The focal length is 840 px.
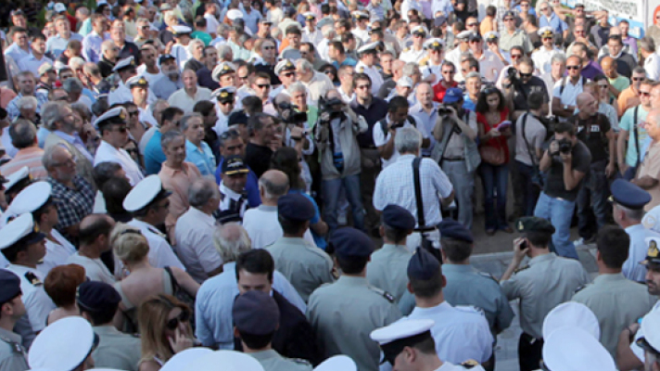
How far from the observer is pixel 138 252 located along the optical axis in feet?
15.6

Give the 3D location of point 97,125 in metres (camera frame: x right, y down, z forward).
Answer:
(-1.94, -0.50, 7.18)

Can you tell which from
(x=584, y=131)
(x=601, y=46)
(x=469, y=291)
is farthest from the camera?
(x=601, y=46)

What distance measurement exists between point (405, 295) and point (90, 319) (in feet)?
5.78

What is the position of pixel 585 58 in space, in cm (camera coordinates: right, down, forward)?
(282, -140, 926)

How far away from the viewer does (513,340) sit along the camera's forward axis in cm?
652

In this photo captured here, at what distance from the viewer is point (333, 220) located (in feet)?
27.5

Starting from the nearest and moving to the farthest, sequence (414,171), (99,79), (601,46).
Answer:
(414,171)
(99,79)
(601,46)

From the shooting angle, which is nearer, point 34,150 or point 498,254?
point 34,150

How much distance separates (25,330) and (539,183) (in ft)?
16.9

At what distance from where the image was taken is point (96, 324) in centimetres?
420

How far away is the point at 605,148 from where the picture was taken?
26.6 feet

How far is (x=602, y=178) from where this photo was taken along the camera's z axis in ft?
26.7

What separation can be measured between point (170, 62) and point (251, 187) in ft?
12.9

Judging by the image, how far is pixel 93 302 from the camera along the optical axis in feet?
13.5

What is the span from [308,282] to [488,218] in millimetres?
3959

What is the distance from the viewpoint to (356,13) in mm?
14738

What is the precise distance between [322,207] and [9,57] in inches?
221

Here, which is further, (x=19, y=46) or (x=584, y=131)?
(x=19, y=46)

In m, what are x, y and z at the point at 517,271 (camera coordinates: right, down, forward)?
(1.12, 0.51, 4.96)

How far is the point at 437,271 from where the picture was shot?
409 cm

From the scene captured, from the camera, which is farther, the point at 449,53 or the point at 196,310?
the point at 449,53

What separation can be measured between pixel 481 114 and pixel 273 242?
3.50m
